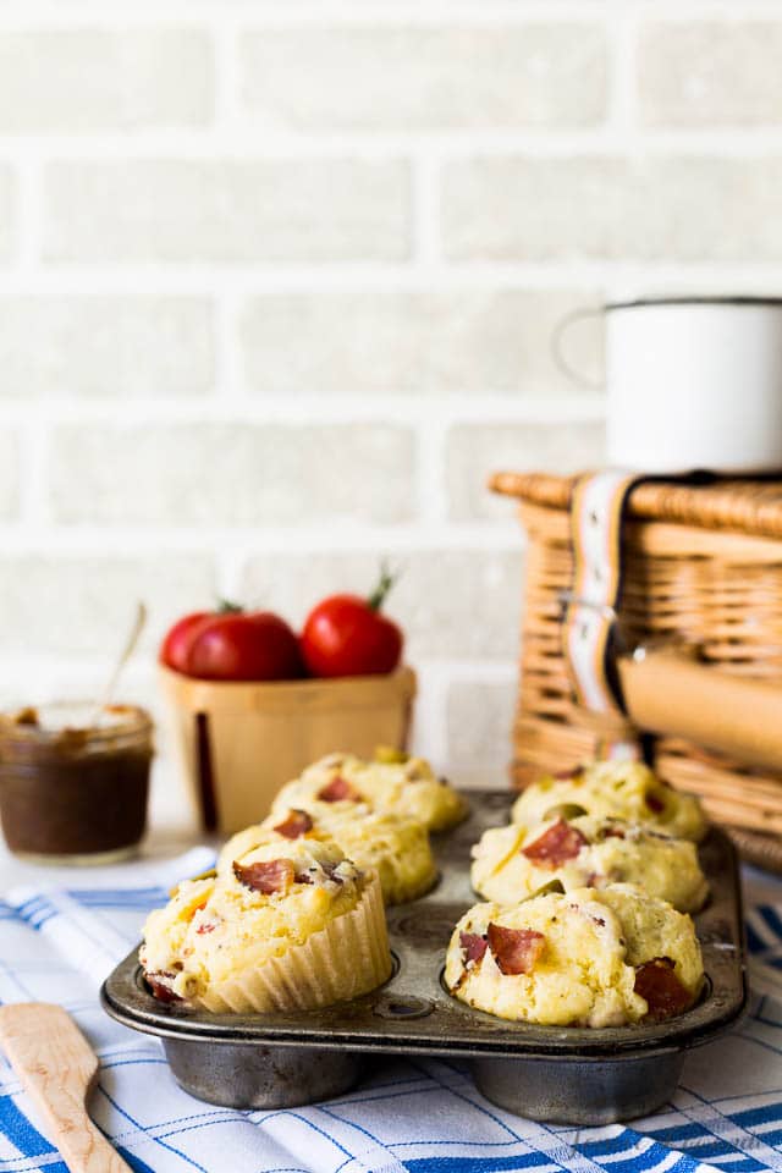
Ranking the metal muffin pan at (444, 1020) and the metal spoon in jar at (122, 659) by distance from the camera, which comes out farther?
the metal spoon in jar
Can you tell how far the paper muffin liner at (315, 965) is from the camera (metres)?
0.676 metres
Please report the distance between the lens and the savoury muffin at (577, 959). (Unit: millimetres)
670 millimetres
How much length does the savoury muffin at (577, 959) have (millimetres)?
76 millimetres
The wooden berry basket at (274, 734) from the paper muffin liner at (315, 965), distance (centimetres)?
26.0 centimetres
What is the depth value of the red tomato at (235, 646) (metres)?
0.934 metres
